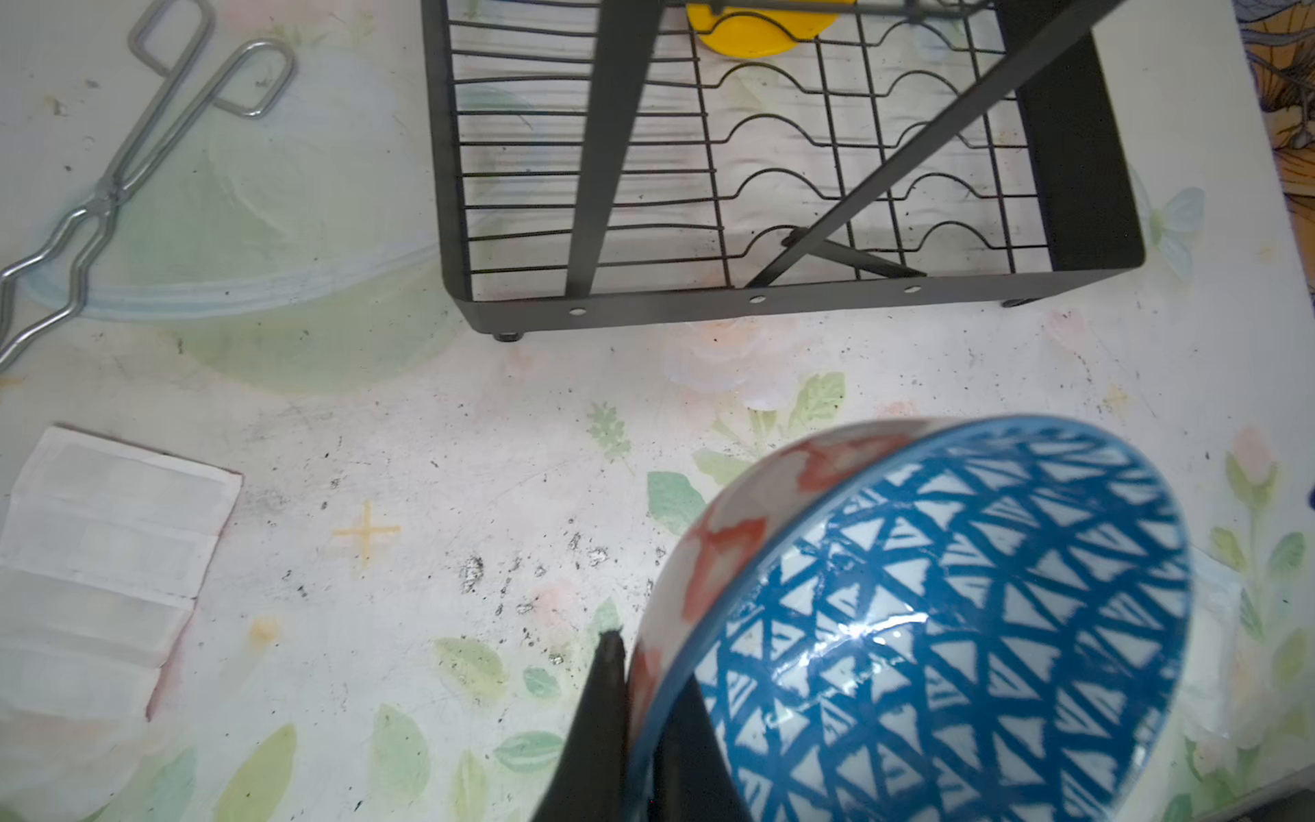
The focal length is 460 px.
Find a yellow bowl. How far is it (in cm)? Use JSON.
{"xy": [746, 38], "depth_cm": 31.0}
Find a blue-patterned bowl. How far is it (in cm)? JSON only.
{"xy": [938, 646], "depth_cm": 13.2}
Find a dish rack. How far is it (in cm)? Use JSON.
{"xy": [682, 186], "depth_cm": 30.7}
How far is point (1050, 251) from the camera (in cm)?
33.1
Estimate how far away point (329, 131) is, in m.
0.27
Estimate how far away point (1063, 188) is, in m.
0.32
